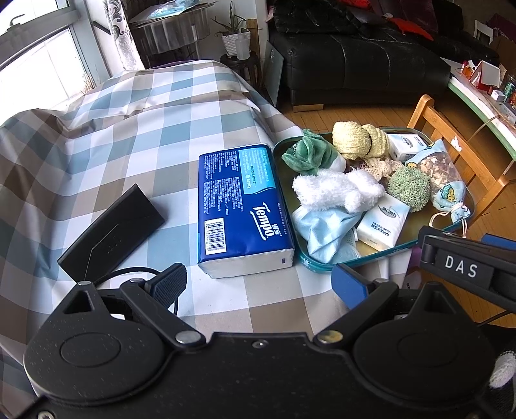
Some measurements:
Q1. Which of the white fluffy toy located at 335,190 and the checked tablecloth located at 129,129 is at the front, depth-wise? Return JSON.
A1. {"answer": "white fluffy toy"}

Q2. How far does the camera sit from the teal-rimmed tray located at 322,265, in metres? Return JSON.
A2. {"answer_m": 0.241}

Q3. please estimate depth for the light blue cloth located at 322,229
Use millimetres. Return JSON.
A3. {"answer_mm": 249}

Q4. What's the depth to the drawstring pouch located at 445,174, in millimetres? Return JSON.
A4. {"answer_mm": 256}

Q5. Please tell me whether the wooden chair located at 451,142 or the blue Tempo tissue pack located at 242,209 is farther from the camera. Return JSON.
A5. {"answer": "wooden chair"}

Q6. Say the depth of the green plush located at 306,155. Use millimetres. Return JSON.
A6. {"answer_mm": 292}

